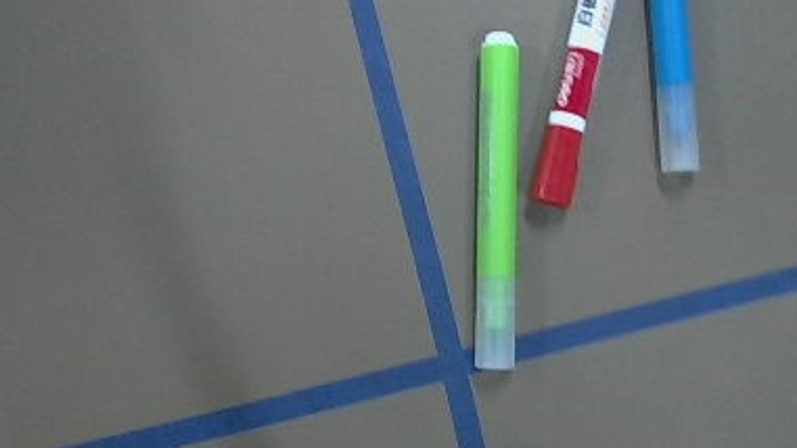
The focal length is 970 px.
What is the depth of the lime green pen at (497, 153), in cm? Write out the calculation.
Actual size ≈ 13.4 cm
Edge pixels: (494, 369), (499, 32)
Size in the image = sqrt((499 - 494)^2 + (369 - 32)^2) = 337 px
Depth = focal length * actual size / size in the image = 970 * 13.4 / 337 = 38.6 cm
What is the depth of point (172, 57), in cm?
39.1
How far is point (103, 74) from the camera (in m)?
0.387
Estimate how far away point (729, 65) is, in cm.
41.1
